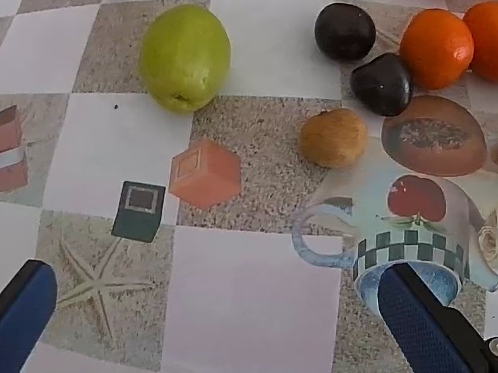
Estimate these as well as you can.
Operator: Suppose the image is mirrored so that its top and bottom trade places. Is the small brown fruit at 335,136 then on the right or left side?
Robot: Right
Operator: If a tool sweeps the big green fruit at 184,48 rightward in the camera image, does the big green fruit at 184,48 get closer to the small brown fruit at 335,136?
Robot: Yes
